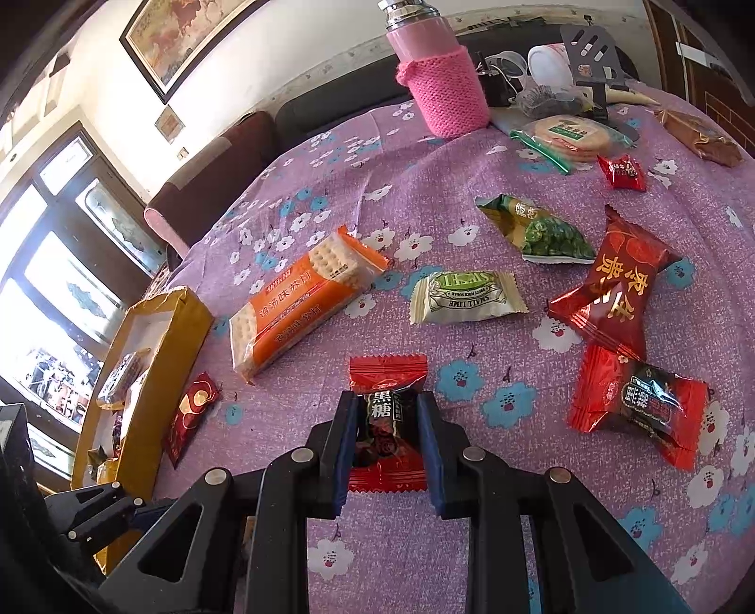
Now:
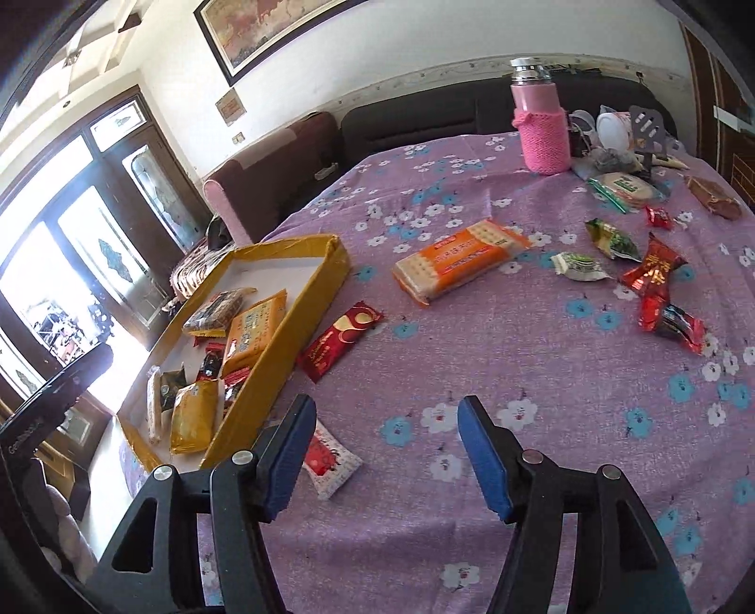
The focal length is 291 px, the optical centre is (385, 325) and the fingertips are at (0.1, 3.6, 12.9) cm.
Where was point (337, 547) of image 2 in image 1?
out of view
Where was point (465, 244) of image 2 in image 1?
[297, 281]
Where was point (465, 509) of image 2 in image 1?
out of view
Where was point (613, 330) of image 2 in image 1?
[514, 427]
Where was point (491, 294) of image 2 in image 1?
[325, 357]
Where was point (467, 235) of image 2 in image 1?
[306, 265]
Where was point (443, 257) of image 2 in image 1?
[268, 307]
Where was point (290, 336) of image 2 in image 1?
[142, 423]
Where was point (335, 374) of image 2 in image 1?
[185, 462]
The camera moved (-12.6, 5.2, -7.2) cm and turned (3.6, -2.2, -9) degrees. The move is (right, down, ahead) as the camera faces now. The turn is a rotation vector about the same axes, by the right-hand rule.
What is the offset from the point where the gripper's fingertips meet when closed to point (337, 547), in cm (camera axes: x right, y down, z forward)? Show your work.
In image 1: out of view, so can't triangulate
Depth ≈ 13.8 cm
Right of the camera ≈ -2.9 cm
Down from the camera ≈ 13.6 cm
From the fingertips = (right, down, depth) - fingertips = (-2.9, 13.6, 13.8) - (0.1, 3.6, 12.9) = (-3.0, 10.0, 0.9) cm
Between the fingers? no
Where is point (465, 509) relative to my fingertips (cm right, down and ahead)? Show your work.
In image 1: out of view, so can't triangulate
Depth ≈ 13.9 cm
Right of the camera ≈ 4.6 cm
Down from the camera ≈ 10.7 cm
From the fingertips = (right, down, depth) - fingertips = (4.6, 10.7, 13.9) - (0.1, 3.6, 12.9) = (4.5, 7.1, 1.0) cm
Between the fingers? no
